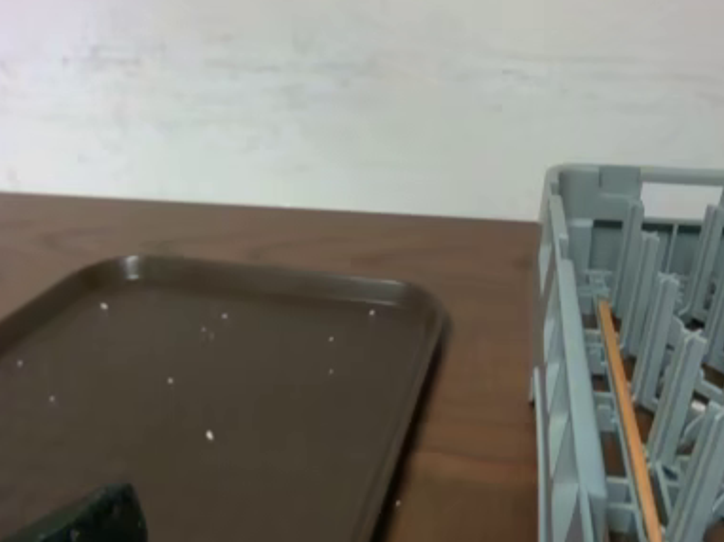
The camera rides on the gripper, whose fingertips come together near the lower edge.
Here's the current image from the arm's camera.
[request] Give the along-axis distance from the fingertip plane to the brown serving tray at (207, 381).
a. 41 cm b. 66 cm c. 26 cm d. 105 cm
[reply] c
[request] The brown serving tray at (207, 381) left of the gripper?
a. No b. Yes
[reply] b
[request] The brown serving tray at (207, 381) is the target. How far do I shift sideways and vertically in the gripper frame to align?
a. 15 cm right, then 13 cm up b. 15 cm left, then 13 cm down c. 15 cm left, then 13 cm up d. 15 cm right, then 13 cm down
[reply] b
